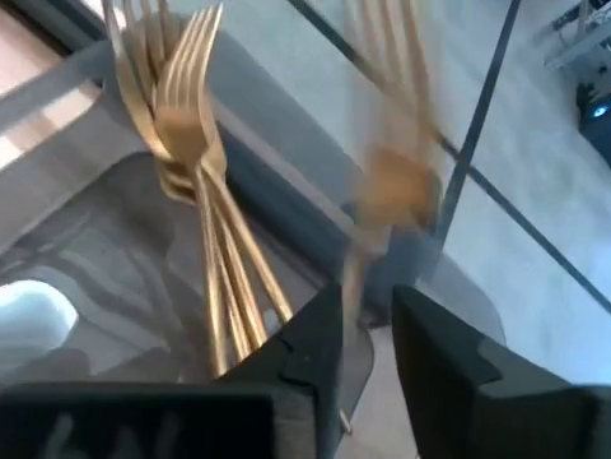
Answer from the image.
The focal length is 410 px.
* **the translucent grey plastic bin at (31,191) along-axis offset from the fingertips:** 0.073 m
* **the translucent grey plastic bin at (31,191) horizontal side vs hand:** Left
